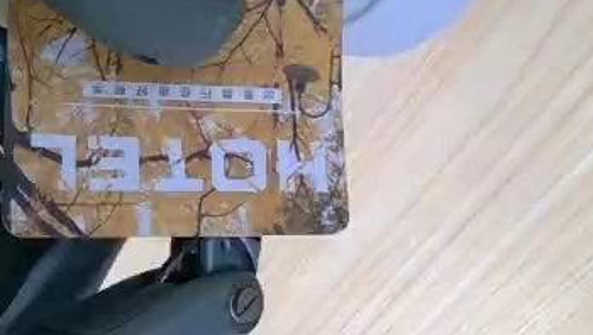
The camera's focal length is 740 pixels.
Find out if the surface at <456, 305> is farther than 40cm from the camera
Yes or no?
No.

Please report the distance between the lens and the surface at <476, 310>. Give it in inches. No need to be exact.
8in.

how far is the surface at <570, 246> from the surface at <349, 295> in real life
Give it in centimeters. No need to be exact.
6cm.

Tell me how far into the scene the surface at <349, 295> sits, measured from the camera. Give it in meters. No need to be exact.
0.20m.

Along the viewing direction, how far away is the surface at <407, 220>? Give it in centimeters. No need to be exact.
18cm.

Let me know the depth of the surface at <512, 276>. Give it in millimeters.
201mm.

